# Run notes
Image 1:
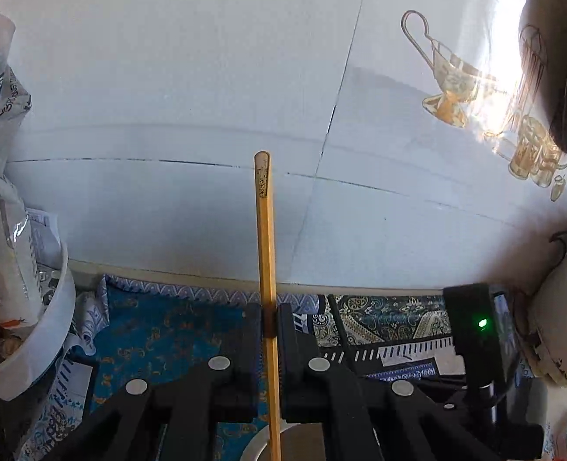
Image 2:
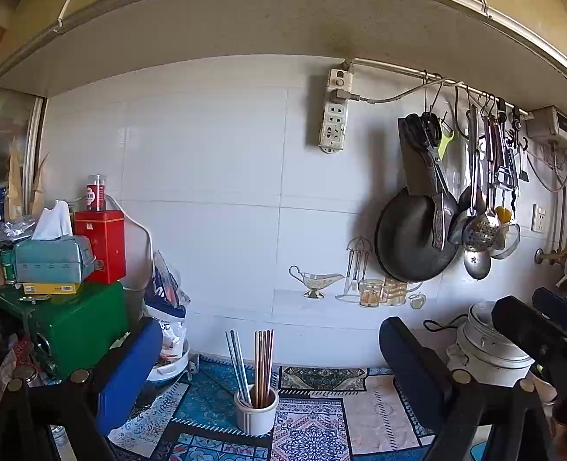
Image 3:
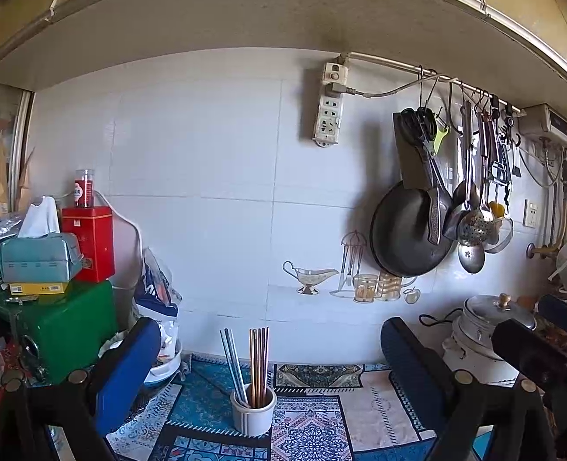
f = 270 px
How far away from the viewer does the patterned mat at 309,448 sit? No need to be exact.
42 cm.
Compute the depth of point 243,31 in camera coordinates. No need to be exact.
47 cm.
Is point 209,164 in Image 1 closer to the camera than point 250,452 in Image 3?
Yes.
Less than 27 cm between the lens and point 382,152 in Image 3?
No.
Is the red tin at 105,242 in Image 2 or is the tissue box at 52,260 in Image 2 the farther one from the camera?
The red tin.
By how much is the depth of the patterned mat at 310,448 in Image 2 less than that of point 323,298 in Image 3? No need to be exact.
22 cm.
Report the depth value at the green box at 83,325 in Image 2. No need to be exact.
46 cm.
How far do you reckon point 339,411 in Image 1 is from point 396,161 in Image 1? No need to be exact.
21 cm.
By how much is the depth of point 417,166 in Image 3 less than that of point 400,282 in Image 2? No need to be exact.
10 cm.
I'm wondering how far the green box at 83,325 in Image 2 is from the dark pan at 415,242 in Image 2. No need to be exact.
78 cm.
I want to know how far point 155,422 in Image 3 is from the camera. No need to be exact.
43 cm.
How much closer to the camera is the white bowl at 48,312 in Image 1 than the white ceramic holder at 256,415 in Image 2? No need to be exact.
31 cm.
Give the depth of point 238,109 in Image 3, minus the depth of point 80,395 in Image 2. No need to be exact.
53 cm.
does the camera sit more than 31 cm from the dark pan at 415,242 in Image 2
Yes.
